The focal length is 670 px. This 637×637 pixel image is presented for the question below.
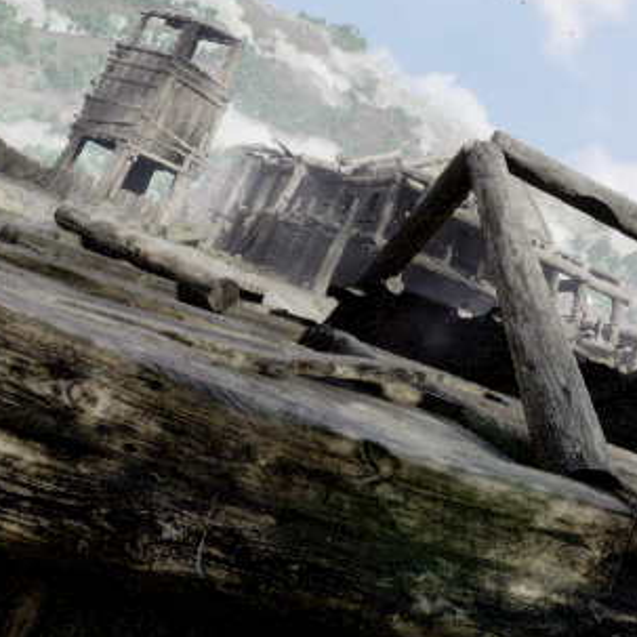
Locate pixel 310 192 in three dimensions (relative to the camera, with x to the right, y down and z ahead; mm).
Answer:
(-288, -6046, 31902)

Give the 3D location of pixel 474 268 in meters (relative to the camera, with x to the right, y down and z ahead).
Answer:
(6.30, -2.04, 26.47)

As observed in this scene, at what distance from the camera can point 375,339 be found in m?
12.1

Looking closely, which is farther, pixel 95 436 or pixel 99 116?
pixel 99 116

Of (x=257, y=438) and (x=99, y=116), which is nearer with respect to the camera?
(x=257, y=438)

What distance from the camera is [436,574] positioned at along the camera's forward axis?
3131 millimetres

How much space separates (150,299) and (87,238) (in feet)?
21.3

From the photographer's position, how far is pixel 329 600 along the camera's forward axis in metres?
3.02

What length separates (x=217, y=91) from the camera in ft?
93.5

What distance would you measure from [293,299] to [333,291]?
9.67 metres

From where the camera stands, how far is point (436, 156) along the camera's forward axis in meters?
25.4

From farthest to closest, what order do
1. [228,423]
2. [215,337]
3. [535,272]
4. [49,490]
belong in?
[535,272] → [215,337] → [228,423] → [49,490]

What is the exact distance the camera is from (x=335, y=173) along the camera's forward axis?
28745mm

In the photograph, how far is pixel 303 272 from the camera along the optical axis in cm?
2355

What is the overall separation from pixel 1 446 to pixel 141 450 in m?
0.48

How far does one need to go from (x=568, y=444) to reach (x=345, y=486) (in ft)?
5.22

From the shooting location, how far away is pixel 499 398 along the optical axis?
9.47m

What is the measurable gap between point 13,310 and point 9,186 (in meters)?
19.3

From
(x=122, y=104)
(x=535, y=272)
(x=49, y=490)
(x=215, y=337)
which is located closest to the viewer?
(x=49, y=490)

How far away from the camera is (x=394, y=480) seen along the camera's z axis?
3.12 meters

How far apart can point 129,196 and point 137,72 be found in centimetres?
504

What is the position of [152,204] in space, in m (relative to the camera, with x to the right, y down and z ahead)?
(-6.40, -4.69, 28.08)

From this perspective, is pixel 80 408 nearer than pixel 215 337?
Yes
